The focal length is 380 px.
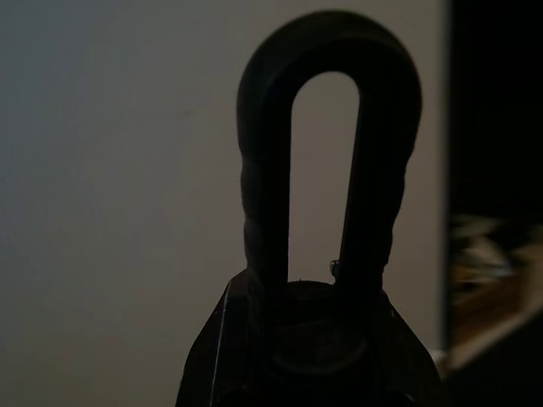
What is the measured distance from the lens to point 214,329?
0.238ft

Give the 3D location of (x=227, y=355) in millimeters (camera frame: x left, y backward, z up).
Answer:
(8, -67, -27)

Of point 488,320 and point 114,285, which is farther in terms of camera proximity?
point 488,320

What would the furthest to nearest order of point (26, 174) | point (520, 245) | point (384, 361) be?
point (520, 245) > point (26, 174) > point (384, 361)

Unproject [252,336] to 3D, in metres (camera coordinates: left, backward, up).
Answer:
(0.004, -0.072, -0.025)

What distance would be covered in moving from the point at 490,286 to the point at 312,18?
88.9 centimetres

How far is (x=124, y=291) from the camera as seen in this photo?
393mm

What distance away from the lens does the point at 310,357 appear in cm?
7.0

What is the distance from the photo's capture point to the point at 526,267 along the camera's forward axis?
2.681ft

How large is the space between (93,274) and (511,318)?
861mm

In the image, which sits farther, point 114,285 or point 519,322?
point 519,322

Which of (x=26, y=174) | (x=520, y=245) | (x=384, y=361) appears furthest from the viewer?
(x=520, y=245)

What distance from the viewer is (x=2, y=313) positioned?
1.158 ft

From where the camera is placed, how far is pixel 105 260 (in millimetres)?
372

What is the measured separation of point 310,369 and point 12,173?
0.332 meters

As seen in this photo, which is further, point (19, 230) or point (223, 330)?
point (19, 230)

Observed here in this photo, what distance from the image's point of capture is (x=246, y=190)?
6.4cm

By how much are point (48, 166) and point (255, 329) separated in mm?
314

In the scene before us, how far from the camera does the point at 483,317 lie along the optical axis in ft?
2.696

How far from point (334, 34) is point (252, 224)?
0.033m

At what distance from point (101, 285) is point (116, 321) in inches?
1.91

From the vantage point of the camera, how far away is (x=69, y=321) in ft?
1.255

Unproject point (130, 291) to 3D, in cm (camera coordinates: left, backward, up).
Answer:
(14.8, -39.6, -9.1)
